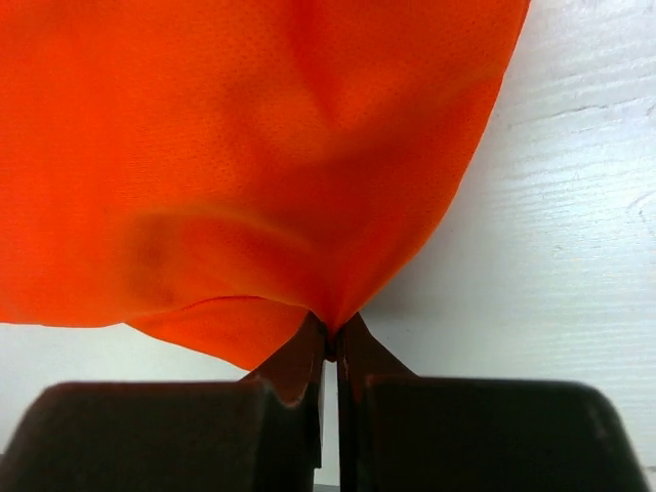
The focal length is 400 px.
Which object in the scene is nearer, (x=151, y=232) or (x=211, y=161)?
(x=211, y=161)

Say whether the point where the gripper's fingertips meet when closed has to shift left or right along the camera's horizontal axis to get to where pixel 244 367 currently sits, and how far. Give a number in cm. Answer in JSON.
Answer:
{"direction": "left", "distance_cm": 3.4}

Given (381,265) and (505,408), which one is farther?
(381,265)

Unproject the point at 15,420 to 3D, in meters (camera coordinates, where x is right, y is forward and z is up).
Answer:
(-0.226, 0.285, -0.123)

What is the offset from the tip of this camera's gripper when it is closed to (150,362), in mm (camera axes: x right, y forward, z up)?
(-90, 52, -34)

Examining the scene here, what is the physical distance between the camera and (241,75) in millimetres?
102

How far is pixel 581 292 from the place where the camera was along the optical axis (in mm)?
121

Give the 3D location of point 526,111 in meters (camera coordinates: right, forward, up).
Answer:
(0.049, 0.101, 0.035)

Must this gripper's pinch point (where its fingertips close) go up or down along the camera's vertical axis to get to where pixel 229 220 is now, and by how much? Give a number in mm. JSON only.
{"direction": "up", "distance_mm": 32}

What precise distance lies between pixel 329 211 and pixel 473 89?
0.05 meters

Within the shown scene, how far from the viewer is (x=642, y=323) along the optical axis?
0.12 meters

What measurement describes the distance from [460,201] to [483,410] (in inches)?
3.63

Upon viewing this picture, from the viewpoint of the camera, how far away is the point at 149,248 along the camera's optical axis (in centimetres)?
14.5

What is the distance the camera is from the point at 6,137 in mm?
141

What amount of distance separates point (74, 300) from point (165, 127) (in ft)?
0.33

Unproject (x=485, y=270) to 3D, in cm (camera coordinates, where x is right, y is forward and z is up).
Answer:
(4.8, 12.6, -0.7)

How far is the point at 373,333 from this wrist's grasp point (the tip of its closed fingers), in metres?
0.02

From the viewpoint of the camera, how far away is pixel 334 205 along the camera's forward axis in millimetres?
118

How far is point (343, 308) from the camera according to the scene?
12.5cm

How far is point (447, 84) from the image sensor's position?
9.6 cm

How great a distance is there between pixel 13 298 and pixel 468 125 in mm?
196

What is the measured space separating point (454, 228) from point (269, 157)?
0.192 ft

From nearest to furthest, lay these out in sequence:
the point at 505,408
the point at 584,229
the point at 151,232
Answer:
the point at 505,408
the point at 584,229
the point at 151,232

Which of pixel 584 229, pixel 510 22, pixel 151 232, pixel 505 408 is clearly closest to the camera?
pixel 505 408

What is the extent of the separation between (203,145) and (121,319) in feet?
0.32

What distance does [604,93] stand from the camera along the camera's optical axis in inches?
3.72
